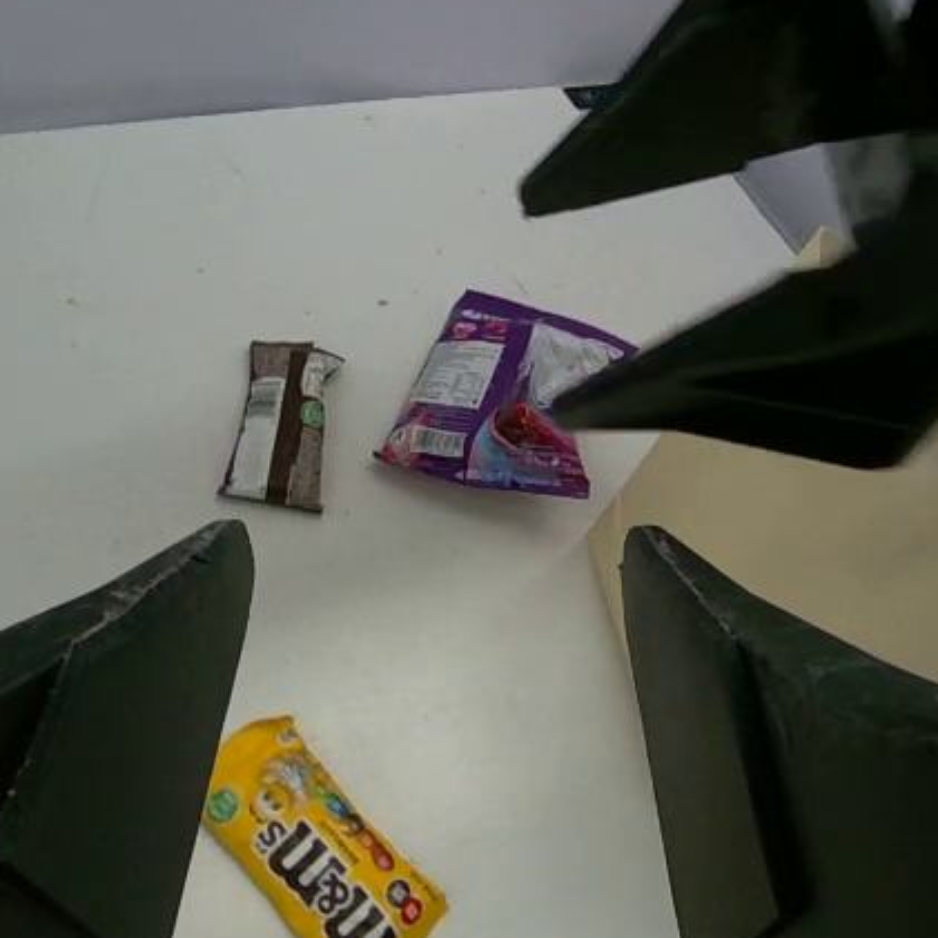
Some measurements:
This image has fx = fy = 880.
If the end effector travels 8 in straight along where it's pointed, does it stop short of the small purple packet seen at (473, 426)?

yes

what's the side-to-side gap from the fingers to the yellow candy packet seen at (355, 899)
[inches]

2 in to the left

